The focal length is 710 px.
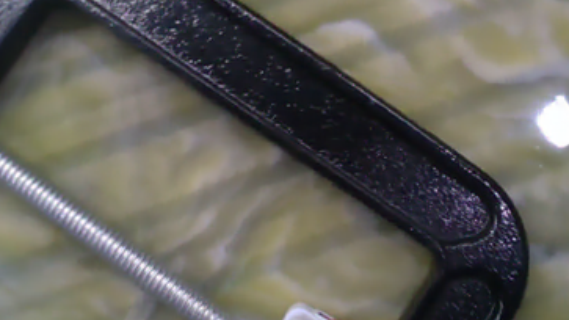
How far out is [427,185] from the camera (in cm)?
31.9

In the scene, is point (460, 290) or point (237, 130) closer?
point (460, 290)

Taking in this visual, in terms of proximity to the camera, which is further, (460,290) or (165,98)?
(165,98)

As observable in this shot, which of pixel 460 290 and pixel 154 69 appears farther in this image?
pixel 154 69

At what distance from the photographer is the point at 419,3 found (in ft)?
1.11

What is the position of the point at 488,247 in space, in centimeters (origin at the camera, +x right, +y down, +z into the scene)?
(9.2, 3.9, 31.5)

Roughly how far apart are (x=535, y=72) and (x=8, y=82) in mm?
251

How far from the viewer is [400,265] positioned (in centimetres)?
33.3

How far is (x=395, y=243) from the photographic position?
0.33 meters

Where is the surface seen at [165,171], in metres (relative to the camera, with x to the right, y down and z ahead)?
(-0.057, 0.006, 0.341)

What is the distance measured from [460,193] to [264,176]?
92mm

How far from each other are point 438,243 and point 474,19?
0.356 feet

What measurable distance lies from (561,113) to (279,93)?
0.13 m

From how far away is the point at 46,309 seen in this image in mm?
342

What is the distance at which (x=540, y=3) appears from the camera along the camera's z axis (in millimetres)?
334

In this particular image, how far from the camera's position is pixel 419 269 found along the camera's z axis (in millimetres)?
332

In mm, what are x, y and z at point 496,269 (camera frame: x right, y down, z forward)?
(95, 49, 313)

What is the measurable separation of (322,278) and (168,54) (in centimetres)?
12.7

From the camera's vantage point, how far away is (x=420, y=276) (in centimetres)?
33.2

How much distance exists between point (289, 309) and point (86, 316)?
0.316 feet

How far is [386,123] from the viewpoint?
323 millimetres
